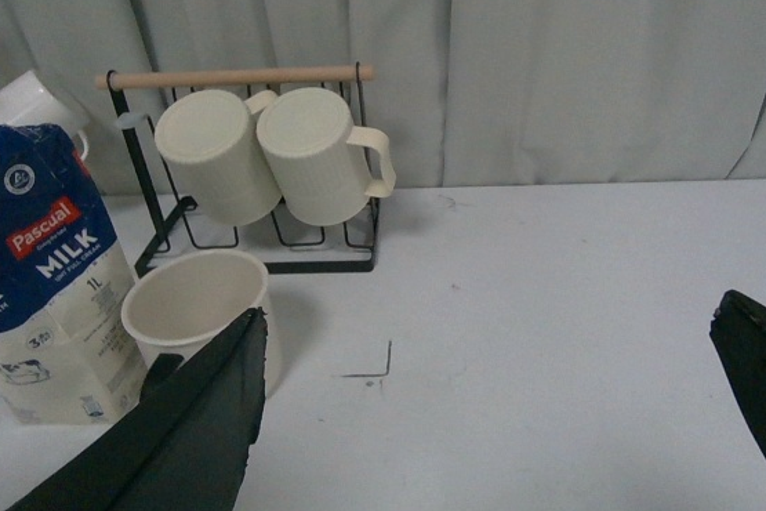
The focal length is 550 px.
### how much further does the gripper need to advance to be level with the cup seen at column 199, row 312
Roughly 23.8 centimetres.

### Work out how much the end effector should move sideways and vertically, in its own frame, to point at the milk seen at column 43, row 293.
It's 22.6 centimetres to the left and 13.9 centimetres down.

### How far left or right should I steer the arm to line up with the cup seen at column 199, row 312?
Probably 18.0 centimetres to the left.

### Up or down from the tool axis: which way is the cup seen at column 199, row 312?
To aim directly at the cup seen at column 199, row 312, the end effector must shift, in its own frame, down.

